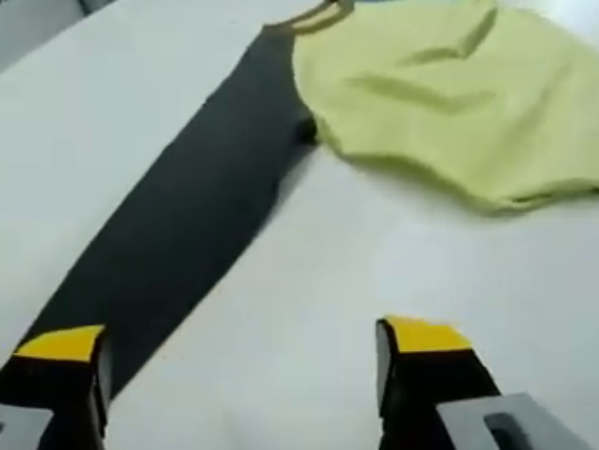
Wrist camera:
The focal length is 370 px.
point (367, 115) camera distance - 11 inches
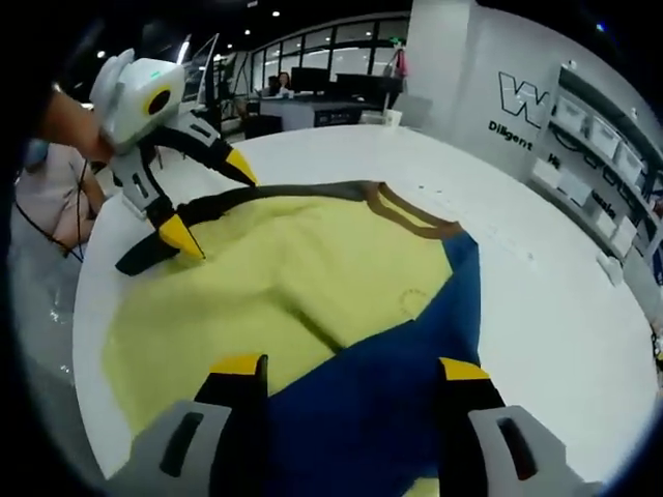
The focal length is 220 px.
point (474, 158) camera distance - 26 inches
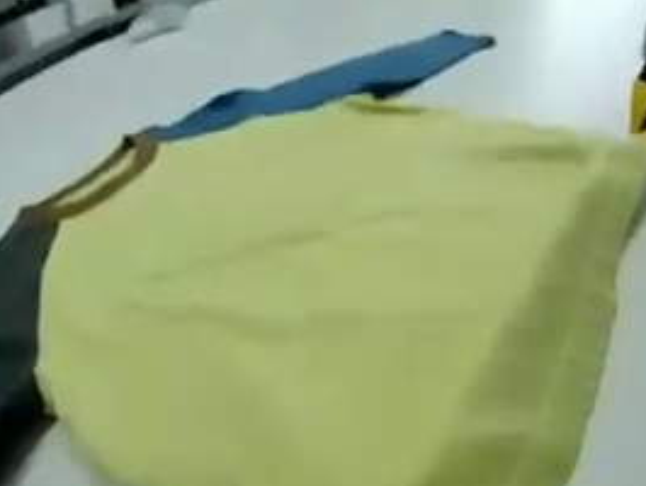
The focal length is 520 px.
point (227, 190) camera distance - 14 inches
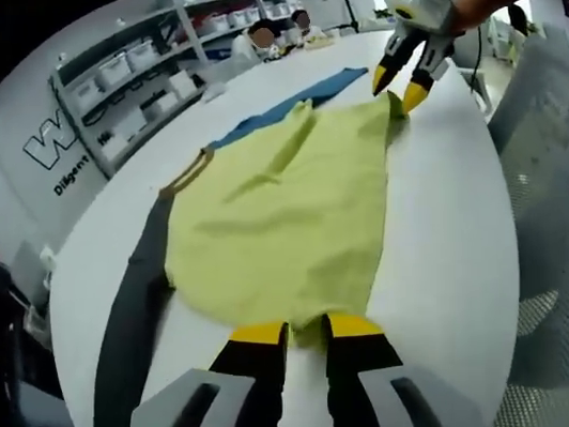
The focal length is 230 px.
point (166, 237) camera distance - 11 inches
